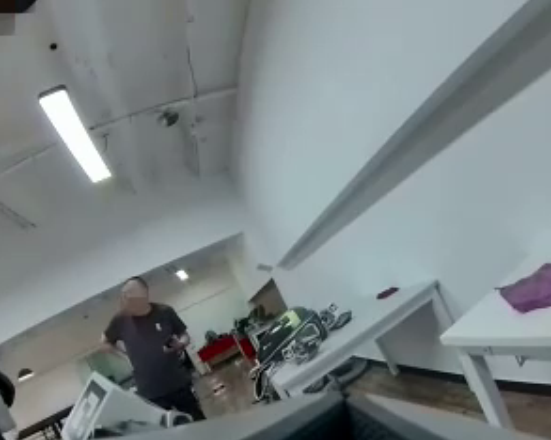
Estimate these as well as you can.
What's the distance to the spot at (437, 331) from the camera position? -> Looks like 137.9 centimeters.
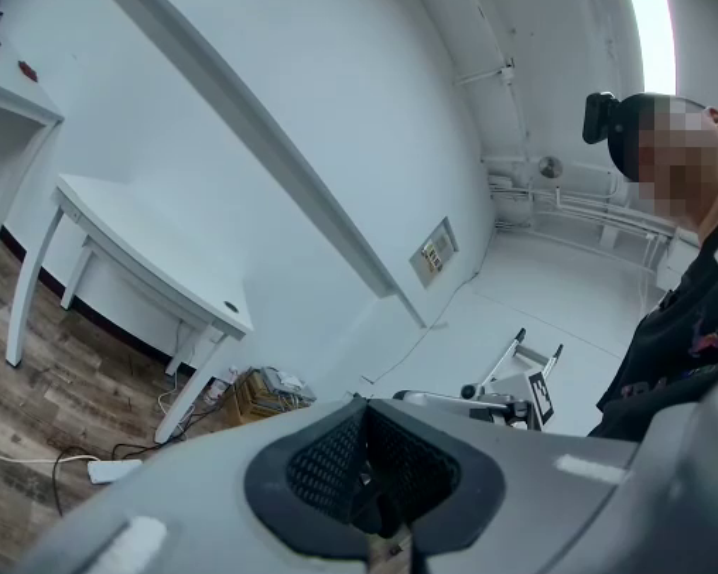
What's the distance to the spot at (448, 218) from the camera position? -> Looks like 171.6 centimeters.
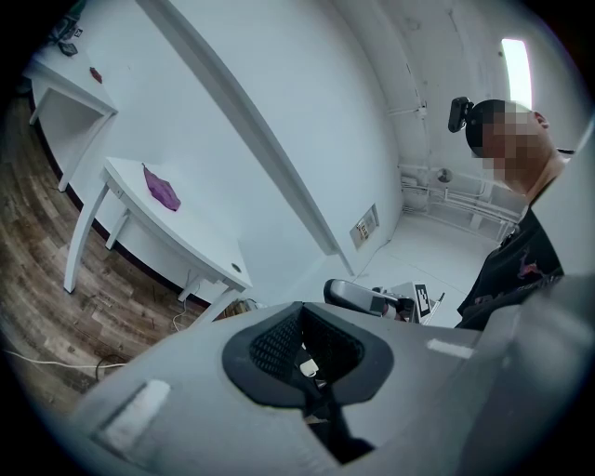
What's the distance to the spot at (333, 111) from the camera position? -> Looks like 95.3 centimeters.
